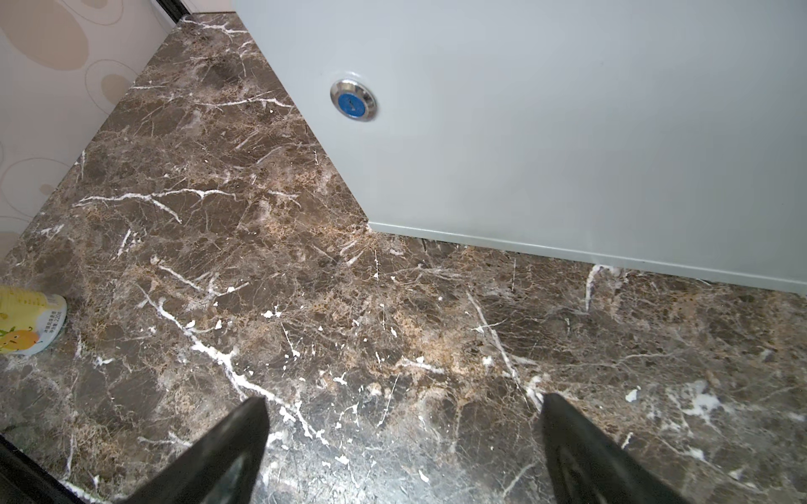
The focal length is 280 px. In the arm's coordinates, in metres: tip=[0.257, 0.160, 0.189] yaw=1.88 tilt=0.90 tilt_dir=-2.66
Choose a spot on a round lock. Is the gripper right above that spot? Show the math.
Round lock: at (353, 100)
Where the gripper would land: (443, 391)
Gap right in the picture ≈ -0.025 m
Gap up in the picture ≈ 0.140 m
Picture right, in the arm's axes = (cos(yaw), sin(yaw)) = (cos(1.88), sin(1.88)) = (-0.304, 0.953)
Picture up, in the arm's axes = (-sin(yaw), cos(yaw)) = (-0.953, -0.304)
Move = gap right × picture right + gap up × picture up = -0.025 × (-0.304, 0.953) + 0.140 × (-0.953, -0.304) = (-0.126, -0.066) m
Target = tip + move = (0.257, 0.160) + (-0.126, -0.066) = (0.131, 0.094) m
Distance to move = √((-0.126)² + (-0.066)²) = 0.142 m
Lined up (within 0.02 m)? 0.142 ≥ 0.02, so no
